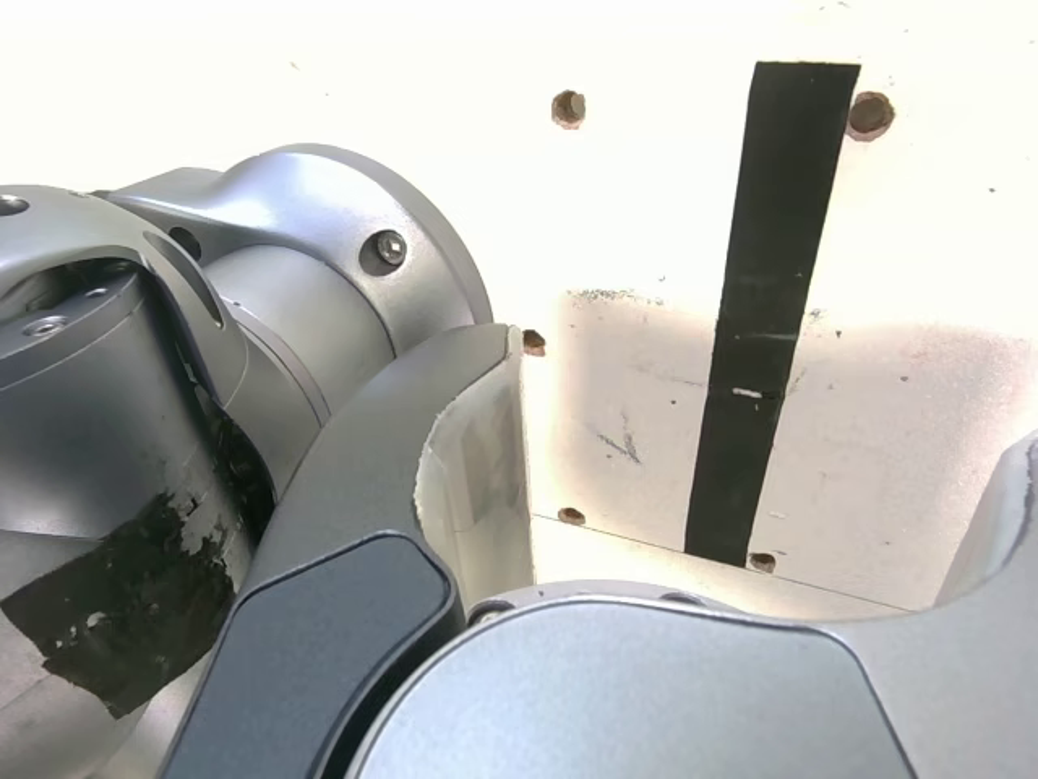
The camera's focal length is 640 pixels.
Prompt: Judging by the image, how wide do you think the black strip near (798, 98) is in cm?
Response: About 2.0 centimetres.

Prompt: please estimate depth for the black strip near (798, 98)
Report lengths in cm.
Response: About 13.1 centimetres.

